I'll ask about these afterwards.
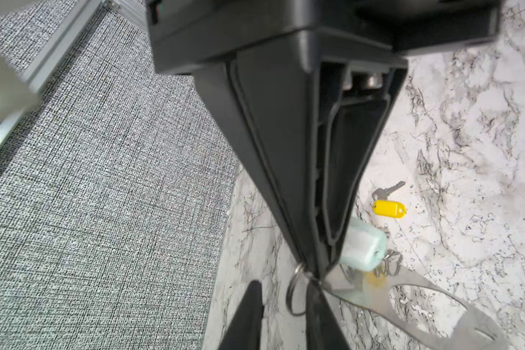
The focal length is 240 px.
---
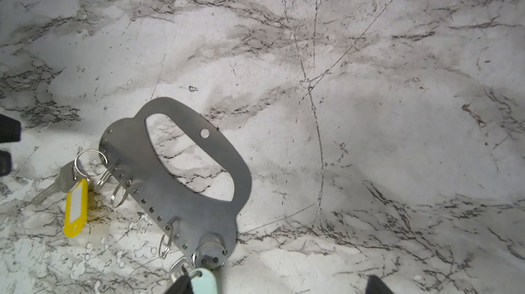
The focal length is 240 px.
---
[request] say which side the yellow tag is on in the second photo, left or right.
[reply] Left
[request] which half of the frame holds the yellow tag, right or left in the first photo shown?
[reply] Right
